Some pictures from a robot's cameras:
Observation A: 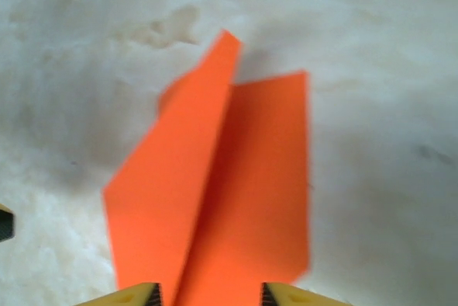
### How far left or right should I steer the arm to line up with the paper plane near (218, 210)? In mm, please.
4 mm to the right.

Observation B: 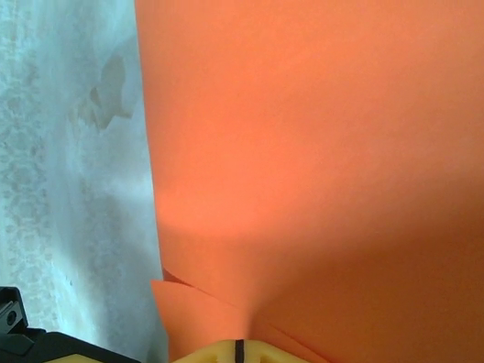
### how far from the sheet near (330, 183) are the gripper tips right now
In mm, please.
51 mm.

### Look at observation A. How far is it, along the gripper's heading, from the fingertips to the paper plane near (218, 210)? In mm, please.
76 mm.

